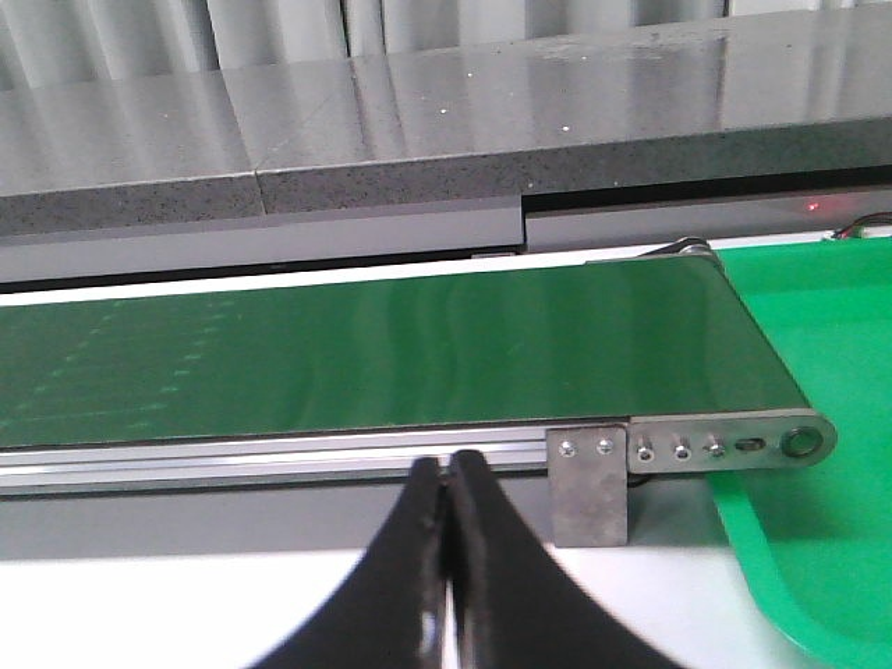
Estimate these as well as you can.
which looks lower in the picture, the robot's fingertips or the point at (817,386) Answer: The robot's fingertips
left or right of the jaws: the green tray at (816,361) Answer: Right
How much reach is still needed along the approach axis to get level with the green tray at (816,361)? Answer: 29.0 cm
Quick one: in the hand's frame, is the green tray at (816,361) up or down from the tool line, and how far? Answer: Down: 10.2 cm
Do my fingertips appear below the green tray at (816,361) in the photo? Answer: Yes
